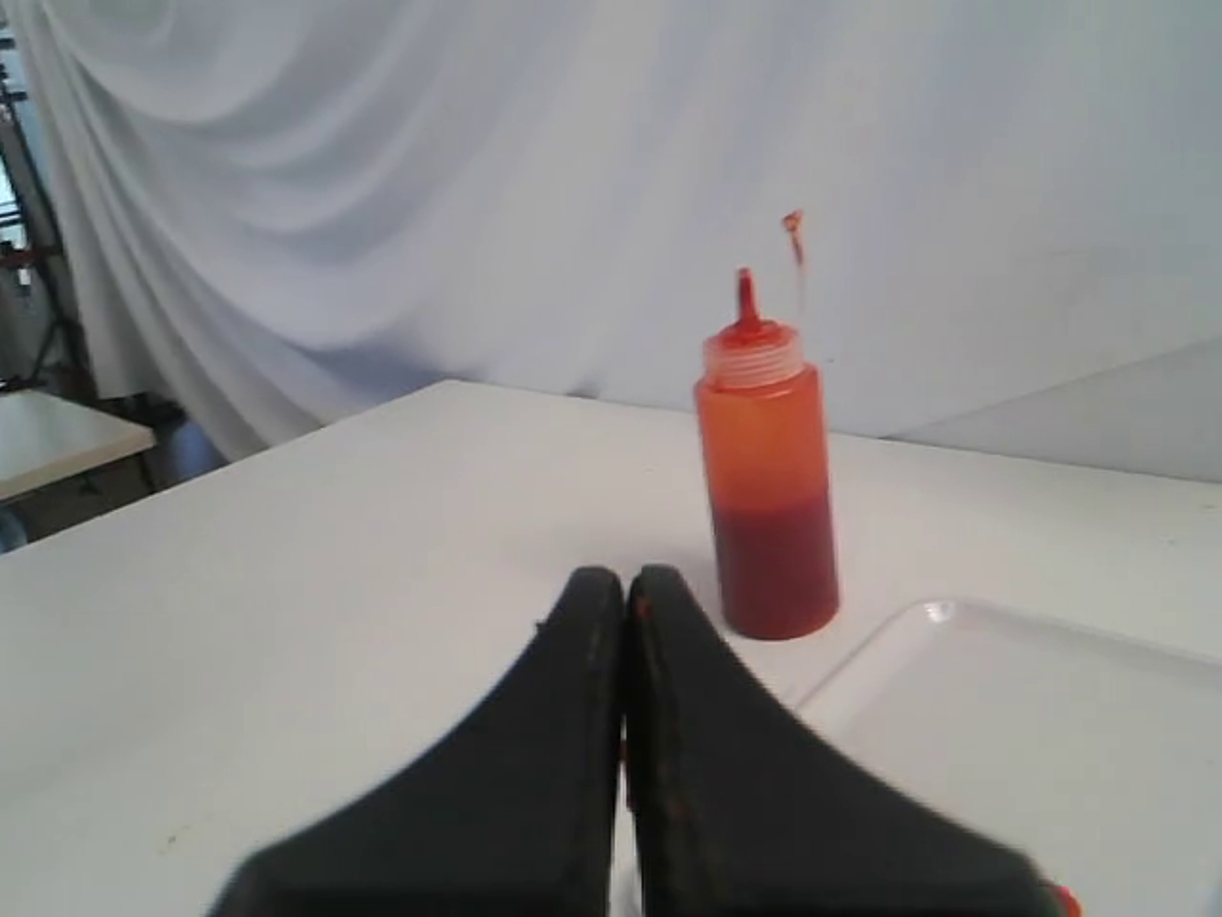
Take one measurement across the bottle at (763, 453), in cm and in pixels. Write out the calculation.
Real size ≈ 6.7 cm
Opposite edges: (702, 461), (827, 446)
Size in pixels = √((827 − 702)² + (461 − 446)²) = 126 px
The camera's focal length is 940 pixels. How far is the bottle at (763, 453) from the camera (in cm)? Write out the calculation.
Depth = focal length × real size ÷ size in pixels = 940 × 6.7 ÷ 126 = 50.0 cm
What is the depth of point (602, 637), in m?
0.096
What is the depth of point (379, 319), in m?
1.125
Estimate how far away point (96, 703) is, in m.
0.599
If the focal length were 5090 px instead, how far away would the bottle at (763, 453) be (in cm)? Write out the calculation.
Depth = focal length × real size ÷ size in pixels = 5090 × 6.7 ÷ 126 = 270.7 cm
